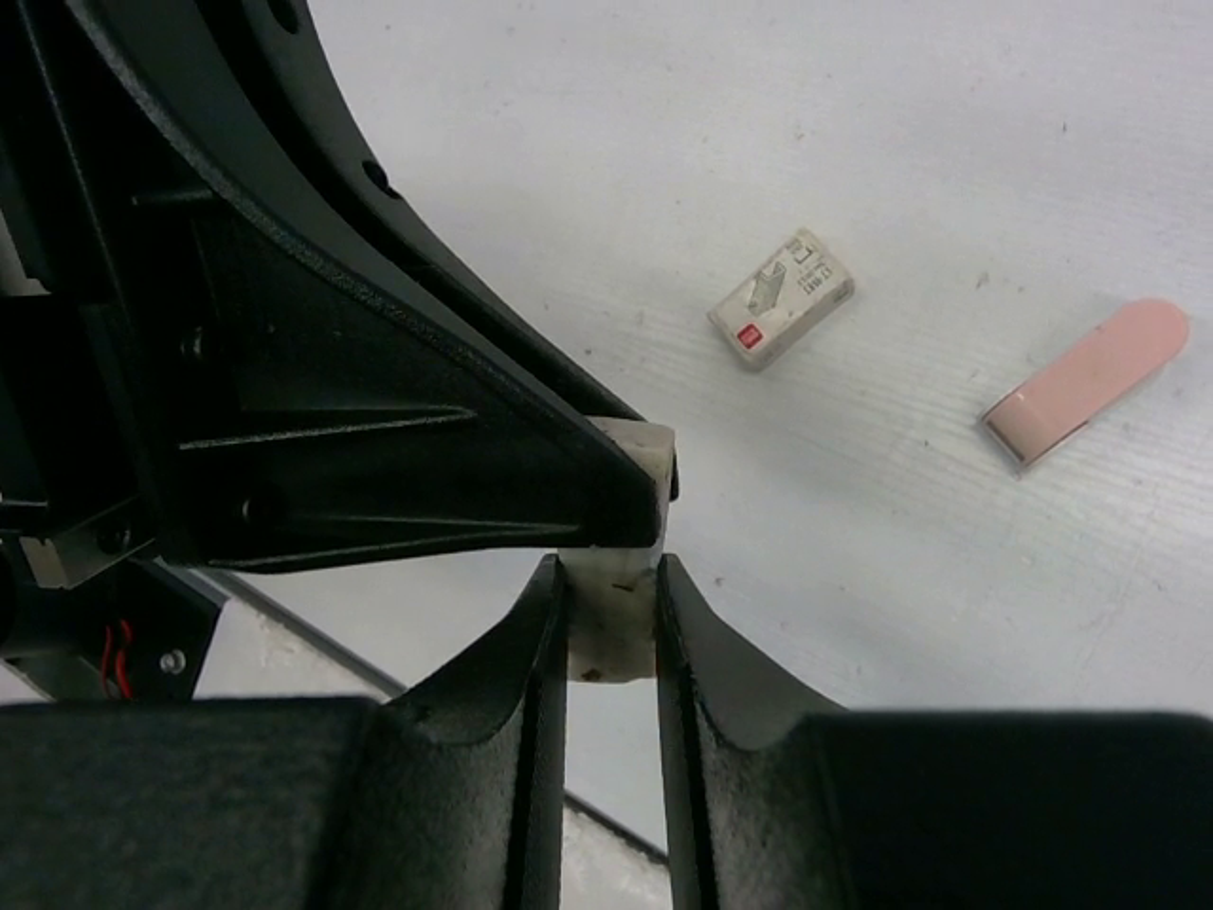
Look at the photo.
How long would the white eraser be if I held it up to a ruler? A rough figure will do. About 5 centimeters.
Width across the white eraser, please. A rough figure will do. 3 centimeters or so.
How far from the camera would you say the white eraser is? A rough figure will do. 30 centimeters, roughly.
